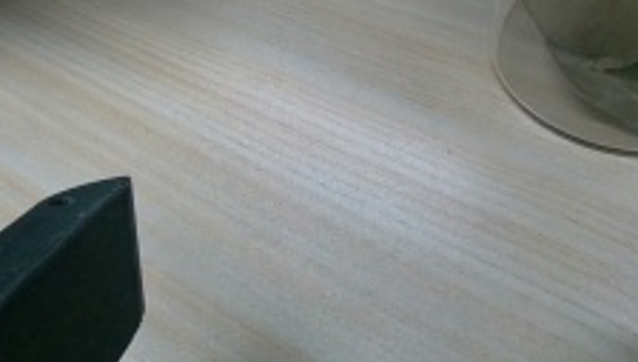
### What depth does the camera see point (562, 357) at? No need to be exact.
11 centimetres

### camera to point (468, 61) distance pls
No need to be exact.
15 centimetres

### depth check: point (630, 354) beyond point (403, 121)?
No

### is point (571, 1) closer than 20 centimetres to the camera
Yes

